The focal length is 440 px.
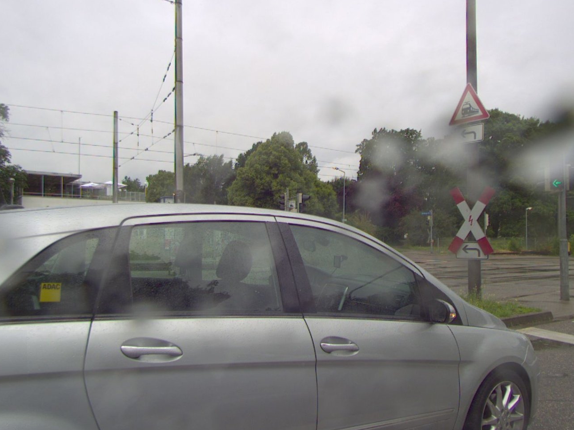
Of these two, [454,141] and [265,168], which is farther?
[265,168]

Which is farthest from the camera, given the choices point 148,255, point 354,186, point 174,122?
point 354,186

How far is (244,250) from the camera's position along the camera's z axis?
7.02 ft

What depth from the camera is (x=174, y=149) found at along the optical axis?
659 inches

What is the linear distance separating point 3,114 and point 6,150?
13351 mm

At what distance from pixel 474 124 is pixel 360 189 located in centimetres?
5002

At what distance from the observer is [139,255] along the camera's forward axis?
1.91m

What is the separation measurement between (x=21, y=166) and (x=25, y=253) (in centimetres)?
4896

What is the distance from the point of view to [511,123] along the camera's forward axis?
27.0 feet

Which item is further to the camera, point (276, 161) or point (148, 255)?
point (276, 161)

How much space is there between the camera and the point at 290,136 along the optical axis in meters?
66.4

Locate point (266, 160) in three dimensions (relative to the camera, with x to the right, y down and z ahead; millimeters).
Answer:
(-3119, -7688, 64340)

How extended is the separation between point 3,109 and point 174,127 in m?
45.5

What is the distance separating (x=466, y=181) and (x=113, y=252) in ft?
222

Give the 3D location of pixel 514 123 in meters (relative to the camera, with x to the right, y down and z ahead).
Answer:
(4.16, -1.61, 8.19)

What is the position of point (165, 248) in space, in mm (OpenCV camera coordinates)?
(-537, 144, 1904)

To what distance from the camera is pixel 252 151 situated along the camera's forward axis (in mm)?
65650

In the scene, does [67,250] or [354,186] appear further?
[354,186]

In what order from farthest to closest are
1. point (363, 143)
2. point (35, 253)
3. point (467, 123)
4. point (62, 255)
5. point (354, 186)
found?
point (363, 143)
point (354, 186)
point (467, 123)
point (62, 255)
point (35, 253)

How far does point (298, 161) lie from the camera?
66.8 metres

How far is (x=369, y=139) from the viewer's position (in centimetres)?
7927

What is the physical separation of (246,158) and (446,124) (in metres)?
58.0

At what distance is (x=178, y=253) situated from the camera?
1.96 m
